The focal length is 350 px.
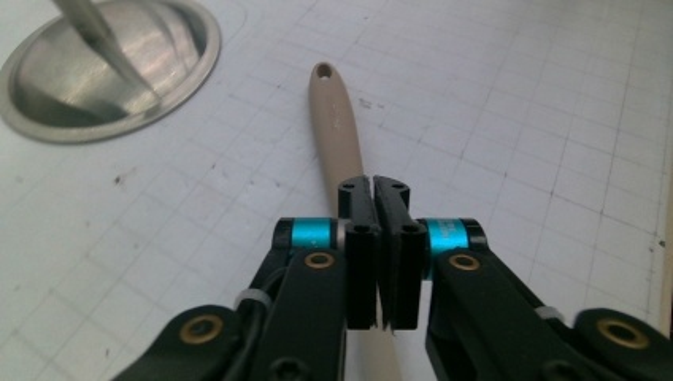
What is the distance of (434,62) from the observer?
0.739ft

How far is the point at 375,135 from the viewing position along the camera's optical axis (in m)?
0.198

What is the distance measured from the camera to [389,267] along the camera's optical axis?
0.076m

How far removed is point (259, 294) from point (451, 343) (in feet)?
0.121

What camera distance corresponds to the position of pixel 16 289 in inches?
6.37

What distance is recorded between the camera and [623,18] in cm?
24.1

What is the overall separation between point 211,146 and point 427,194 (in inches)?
4.87

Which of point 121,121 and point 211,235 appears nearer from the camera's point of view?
point 211,235

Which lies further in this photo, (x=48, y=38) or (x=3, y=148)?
(x=48, y=38)

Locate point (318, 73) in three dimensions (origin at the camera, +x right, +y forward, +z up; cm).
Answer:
(-1.1, 21.3, 7.2)

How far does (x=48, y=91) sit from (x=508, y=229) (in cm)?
28.4

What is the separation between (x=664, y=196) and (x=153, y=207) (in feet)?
0.862

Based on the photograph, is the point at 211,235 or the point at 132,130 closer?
the point at 211,235

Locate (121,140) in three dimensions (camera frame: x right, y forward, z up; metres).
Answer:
(-0.128, 0.203, 0.030)

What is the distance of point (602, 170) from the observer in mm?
181

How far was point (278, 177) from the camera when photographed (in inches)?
7.36

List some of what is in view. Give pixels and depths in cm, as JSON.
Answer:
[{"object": "handle", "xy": [338, 134], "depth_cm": 18.7}]

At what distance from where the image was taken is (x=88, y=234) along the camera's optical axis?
174 mm
